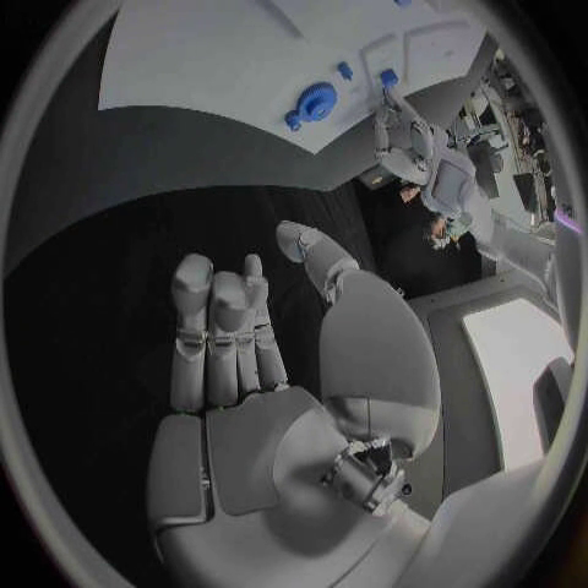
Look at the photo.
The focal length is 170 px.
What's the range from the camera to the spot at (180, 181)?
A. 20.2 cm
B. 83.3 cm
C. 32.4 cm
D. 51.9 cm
A
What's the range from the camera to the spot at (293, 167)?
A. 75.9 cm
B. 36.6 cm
B
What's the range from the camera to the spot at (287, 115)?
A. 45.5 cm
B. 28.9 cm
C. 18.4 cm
C
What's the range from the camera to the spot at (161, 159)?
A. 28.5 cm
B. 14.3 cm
B
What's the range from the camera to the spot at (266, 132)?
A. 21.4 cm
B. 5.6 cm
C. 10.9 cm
A
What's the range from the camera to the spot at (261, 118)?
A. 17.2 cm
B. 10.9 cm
A
